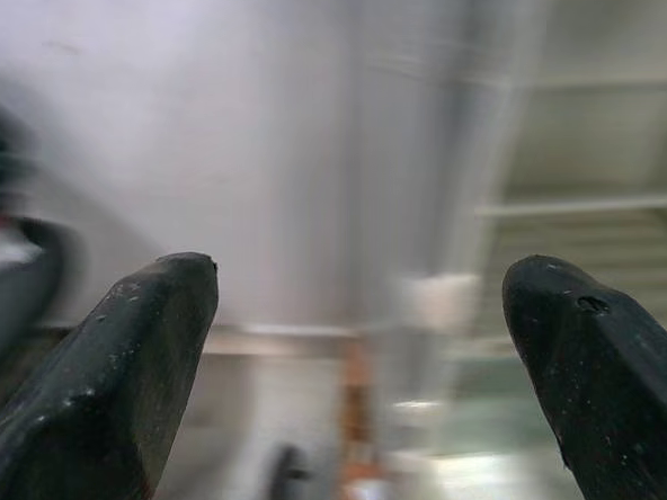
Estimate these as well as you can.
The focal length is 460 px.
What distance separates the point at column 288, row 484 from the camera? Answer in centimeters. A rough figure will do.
82 cm.

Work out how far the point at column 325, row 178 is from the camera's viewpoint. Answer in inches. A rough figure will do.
31 in.

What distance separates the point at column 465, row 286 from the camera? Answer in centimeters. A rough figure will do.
28 cm.

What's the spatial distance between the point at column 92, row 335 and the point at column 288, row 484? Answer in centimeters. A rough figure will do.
86 cm.

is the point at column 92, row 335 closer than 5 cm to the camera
No.

